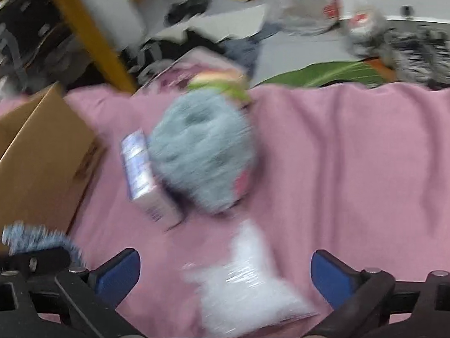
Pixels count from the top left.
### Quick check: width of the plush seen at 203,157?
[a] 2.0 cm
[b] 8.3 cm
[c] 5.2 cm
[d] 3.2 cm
b

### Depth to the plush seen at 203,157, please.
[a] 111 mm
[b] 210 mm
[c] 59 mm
b

